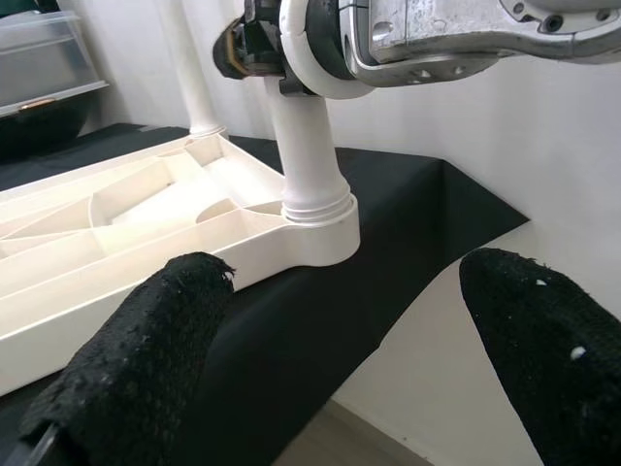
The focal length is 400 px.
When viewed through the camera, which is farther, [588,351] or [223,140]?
[223,140]

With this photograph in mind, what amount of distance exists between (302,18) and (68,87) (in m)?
0.948

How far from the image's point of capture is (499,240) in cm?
45.2

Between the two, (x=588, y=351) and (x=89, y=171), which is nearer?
(x=588, y=351)

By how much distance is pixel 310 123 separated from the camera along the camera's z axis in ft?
0.917

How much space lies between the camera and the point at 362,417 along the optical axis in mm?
869

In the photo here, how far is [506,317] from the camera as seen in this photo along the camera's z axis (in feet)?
0.263

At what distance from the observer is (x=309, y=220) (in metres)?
0.308

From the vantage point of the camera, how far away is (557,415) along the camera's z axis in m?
0.065

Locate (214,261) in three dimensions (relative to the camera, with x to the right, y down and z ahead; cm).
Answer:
(-2.3, 0.7, 9.4)

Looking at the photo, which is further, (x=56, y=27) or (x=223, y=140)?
(x=56, y=27)

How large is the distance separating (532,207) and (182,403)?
0.428 meters

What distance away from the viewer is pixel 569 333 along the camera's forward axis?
0.210ft

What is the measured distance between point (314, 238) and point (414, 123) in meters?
0.230

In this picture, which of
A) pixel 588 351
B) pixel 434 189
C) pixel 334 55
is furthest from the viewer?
pixel 434 189

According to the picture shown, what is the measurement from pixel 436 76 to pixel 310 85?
8.1 cm

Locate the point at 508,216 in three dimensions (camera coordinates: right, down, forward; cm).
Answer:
(21.5, -1.7, 43.5)

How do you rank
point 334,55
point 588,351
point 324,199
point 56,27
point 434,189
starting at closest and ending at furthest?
point 588,351 → point 334,55 → point 324,199 → point 434,189 → point 56,27

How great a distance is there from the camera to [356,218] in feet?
1.076

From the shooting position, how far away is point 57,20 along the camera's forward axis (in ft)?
2.922

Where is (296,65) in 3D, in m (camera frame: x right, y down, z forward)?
(-0.009, -0.094, 0.224)

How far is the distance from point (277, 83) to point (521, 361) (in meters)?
0.235

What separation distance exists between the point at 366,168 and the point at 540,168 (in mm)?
187
